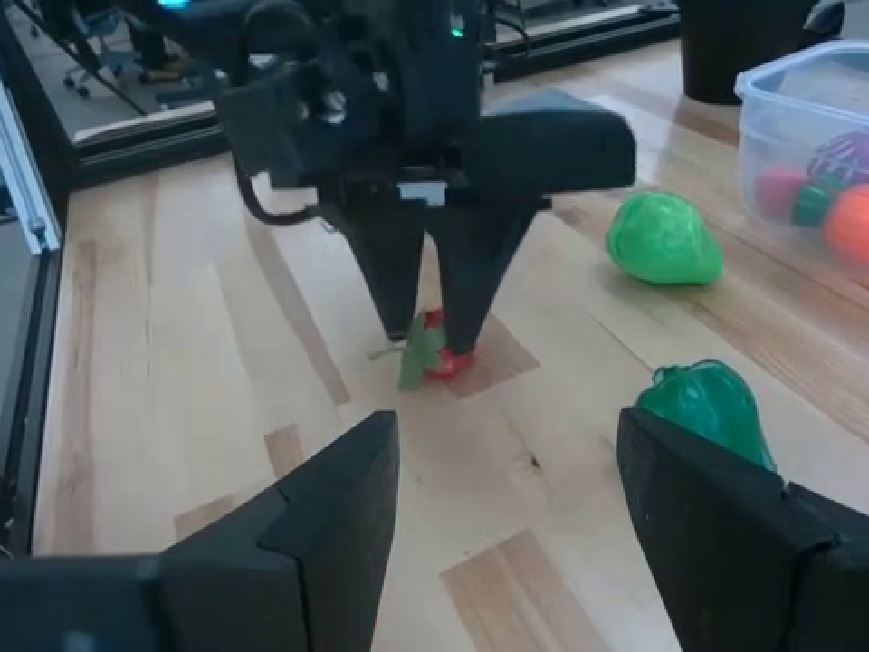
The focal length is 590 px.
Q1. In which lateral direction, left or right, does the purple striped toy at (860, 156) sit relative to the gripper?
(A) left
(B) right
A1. B

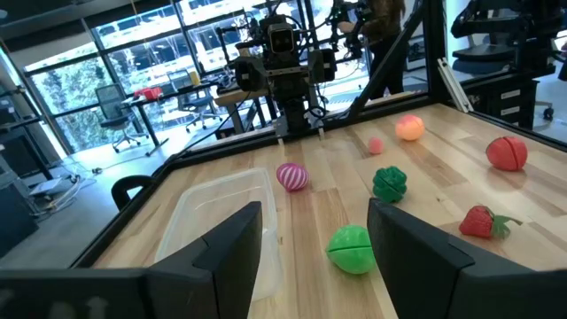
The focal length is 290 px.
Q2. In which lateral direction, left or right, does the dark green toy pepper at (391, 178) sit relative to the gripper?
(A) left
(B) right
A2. B

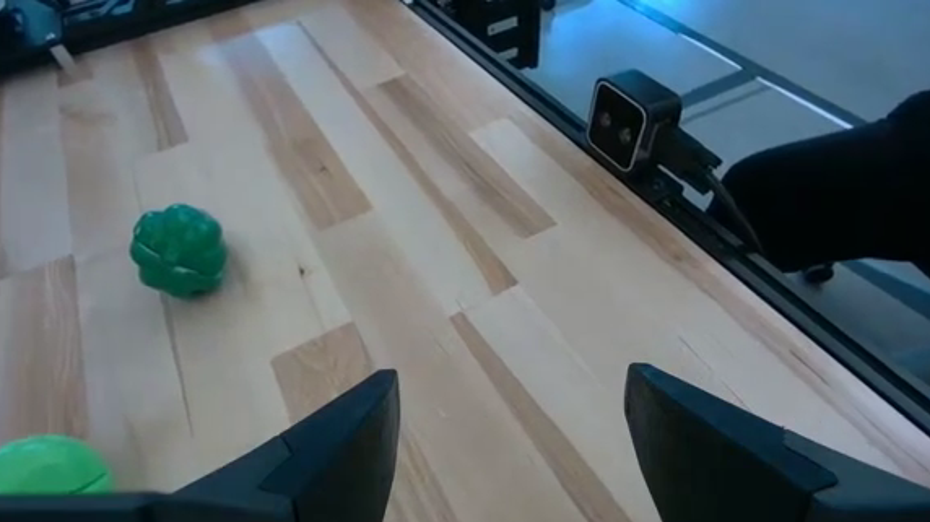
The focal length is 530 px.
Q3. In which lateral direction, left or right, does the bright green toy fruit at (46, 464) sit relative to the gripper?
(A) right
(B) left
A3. B

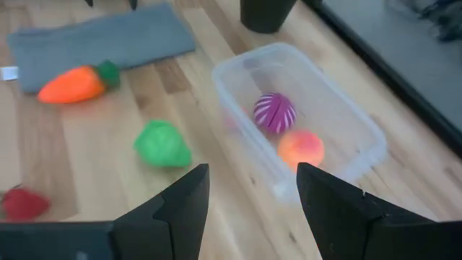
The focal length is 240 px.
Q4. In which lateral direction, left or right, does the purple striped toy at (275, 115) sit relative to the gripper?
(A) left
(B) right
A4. B

